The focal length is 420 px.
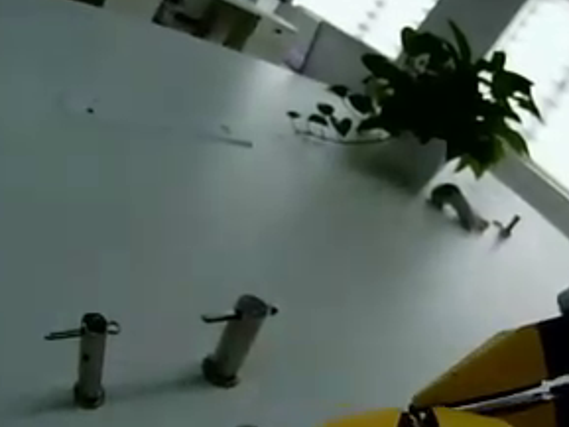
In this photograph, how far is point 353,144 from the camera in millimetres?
944

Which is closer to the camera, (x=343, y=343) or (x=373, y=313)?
(x=343, y=343)

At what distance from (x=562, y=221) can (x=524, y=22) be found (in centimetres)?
140.6

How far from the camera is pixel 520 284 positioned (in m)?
0.720

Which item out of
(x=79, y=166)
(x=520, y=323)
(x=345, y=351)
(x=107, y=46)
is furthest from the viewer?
(x=107, y=46)

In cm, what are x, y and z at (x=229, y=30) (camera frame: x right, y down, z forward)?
(-56.7, -157.7, 342.1)

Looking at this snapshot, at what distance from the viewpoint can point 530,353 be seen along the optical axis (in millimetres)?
114

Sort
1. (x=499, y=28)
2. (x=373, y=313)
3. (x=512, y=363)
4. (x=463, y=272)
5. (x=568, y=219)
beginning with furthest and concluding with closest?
(x=499, y=28) → (x=568, y=219) → (x=463, y=272) → (x=373, y=313) → (x=512, y=363)

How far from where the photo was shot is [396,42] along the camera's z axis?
10.240 ft

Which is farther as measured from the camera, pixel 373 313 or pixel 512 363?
pixel 373 313

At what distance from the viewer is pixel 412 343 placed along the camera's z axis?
0.397 m

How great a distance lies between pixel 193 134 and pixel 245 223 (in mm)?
190

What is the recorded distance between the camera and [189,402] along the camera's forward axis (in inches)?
9.36

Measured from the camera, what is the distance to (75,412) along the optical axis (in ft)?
0.637

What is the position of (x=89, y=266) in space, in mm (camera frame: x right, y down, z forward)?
(-150, 37, 289)

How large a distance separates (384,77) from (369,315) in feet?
1.923

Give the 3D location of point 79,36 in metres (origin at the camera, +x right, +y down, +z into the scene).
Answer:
(-0.404, -0.316, 0.662)

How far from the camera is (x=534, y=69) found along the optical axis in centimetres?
222.7

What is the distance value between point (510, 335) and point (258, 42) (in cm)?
339.1

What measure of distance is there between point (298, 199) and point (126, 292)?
0.311 metres

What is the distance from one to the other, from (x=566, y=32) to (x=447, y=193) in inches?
85.14

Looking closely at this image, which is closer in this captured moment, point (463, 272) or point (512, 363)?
point (512, 363)

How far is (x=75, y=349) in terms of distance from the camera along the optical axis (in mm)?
228
